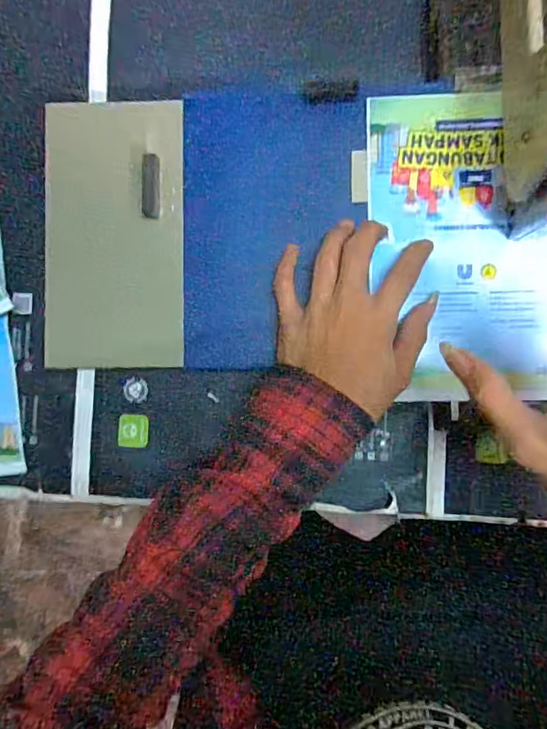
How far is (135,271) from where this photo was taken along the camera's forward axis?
38.7cm

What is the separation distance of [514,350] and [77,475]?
34.8 cm

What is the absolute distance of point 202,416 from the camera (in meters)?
0.381

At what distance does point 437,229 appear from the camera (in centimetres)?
37.0

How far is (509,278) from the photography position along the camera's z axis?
0.360 m

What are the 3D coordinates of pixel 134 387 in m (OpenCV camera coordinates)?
(-0.112, 0.019, 0.408)

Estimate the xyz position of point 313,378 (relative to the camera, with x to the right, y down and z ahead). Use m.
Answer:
(0.026, 0.009, 0.333)

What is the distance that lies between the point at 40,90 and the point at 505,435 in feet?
1.709

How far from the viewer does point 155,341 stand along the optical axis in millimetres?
385

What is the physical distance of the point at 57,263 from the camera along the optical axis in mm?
385

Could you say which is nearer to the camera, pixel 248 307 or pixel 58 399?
pixel 248 307

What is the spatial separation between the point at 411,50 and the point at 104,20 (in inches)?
9.92

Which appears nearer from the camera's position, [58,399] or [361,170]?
[361,170]

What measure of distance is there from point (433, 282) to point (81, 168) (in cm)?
27.6

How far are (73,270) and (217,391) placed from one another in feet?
0.470

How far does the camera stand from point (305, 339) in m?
0.343

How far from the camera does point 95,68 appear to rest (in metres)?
0.424

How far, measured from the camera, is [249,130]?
0.384m

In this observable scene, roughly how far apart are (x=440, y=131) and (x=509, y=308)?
0.138m

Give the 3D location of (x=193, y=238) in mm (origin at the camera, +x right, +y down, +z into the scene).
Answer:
(-60, -96, 385)
